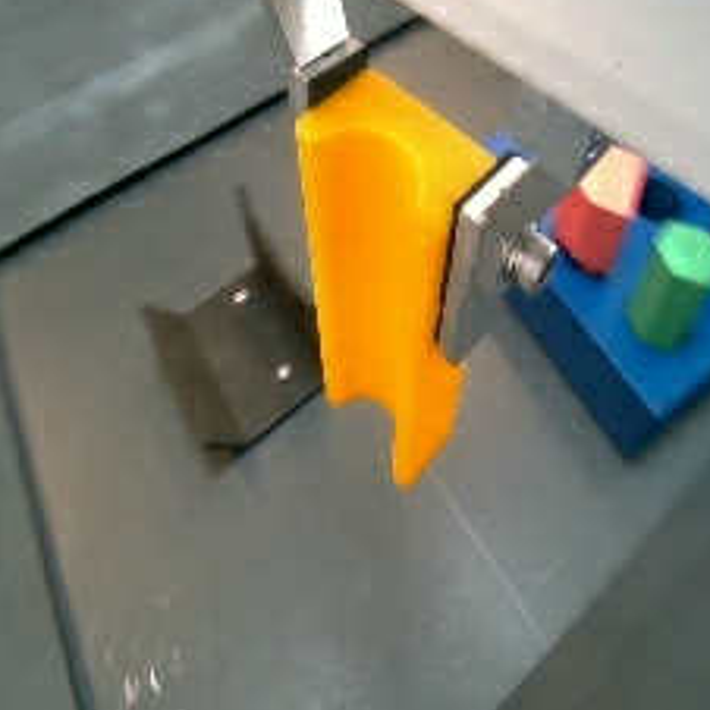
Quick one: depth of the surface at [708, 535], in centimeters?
About 29.1 centimeters.
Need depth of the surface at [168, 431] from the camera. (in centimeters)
About 38.8 centimeters.
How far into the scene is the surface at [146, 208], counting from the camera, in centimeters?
About 50.8 centimeters.
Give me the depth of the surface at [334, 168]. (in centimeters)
About 13.5 centimeters.
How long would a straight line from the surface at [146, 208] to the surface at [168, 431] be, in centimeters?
About 21.0 centimeters.
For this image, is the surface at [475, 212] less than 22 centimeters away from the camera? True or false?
True.
